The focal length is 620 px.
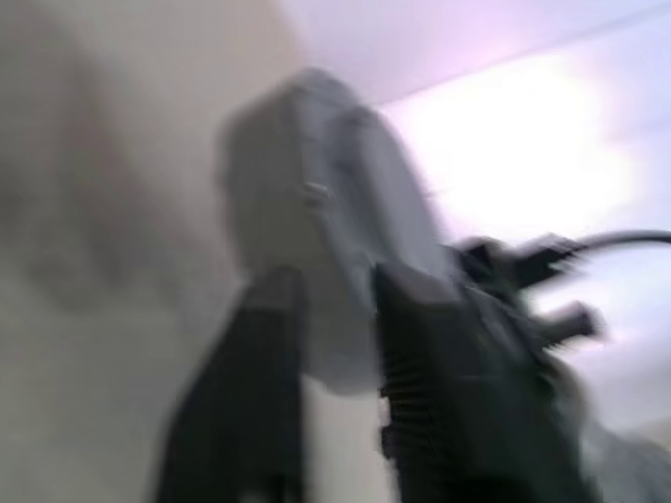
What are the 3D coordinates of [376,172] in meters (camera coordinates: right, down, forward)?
(0.010, -0.021, 0.163)

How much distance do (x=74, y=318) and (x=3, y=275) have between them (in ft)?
0.09

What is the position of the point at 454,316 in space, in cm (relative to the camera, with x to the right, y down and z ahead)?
(1.5, 0.8, 8.1)

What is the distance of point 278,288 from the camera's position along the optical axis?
86 millimetres

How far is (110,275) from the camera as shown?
0.608ft

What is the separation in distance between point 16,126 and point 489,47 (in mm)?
861

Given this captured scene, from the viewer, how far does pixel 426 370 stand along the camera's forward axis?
0.238 ft

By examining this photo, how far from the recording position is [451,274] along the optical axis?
0.757 ft

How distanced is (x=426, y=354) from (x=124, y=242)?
0.15 m

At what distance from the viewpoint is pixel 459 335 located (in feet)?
0.25

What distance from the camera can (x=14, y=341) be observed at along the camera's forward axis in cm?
13.6

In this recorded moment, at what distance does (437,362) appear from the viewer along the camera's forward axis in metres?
0.07

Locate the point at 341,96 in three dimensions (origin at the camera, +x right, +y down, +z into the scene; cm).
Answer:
(0.2, -4.7, 18.6)

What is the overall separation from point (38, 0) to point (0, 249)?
0.314 ft

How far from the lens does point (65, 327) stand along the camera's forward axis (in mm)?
156

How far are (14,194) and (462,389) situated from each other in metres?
0.13

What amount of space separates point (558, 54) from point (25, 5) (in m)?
0.90

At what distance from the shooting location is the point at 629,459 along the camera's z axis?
0.32 meters
